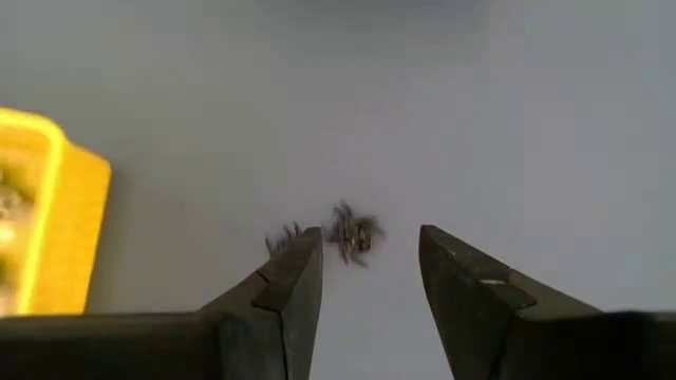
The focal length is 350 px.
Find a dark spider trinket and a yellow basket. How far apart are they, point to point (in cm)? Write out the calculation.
Dark spider trinket: pixel (354, 234), depth ~ 18.2 cm
Yellow basket: pixel (42, 211), depth ~ 11.5 cm
Offset in the image plane ~ 11.0 cm
Depth offset = 18.2 - 11.5 = 6.7 cm
Distance = sqrt(offset in the image plane**2 + depth offset**2) = sqrt(11.0**2 + 6.7**2) = 12.9 cm
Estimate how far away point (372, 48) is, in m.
0.186
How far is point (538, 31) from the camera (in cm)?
19.4
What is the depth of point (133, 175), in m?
0.175
